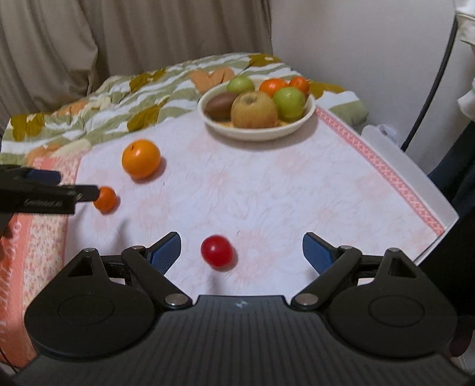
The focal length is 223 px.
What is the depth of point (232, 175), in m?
0.294
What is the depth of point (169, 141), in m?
0.358
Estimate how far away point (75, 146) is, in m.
0.661
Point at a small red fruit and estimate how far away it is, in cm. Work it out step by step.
Position in the image: (216, 250)
Edges: (203, 258), (230, 244)
Size in the image = sqrt((230 - 203)^2 + (258 - 244)^2) = 30 px
Physical size ≈ 2.9 cm
Distance from the camera = focal length * physical size / size in the image = 223 * 2.9 / 30 = 21.6 cm
